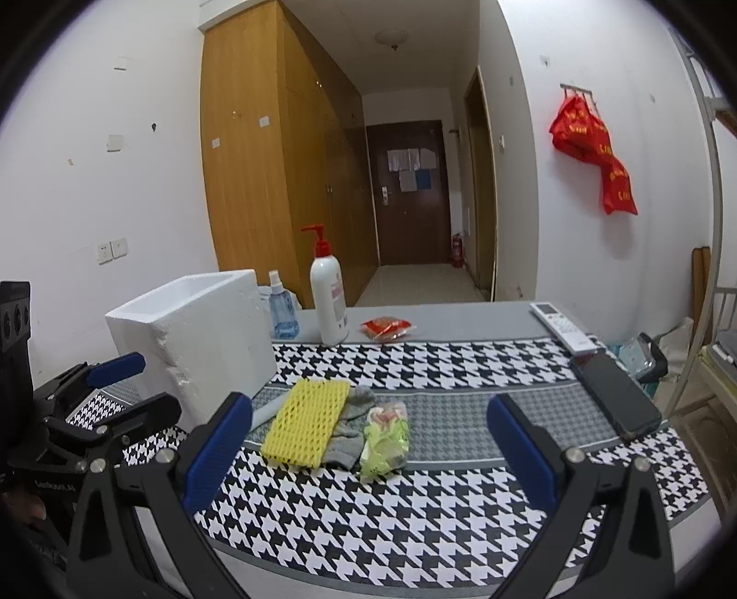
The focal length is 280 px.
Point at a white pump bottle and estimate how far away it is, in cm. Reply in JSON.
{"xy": [328, 304], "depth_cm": 44.3}
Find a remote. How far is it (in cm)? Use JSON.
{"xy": [562, 328], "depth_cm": 38.5}
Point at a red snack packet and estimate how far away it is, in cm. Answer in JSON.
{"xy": [386, 328], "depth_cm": 45.7}
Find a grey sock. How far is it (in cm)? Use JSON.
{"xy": [348, 429], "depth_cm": 27.2}
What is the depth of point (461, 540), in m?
0.154
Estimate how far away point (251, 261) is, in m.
1.579
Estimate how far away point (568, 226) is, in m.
1.061
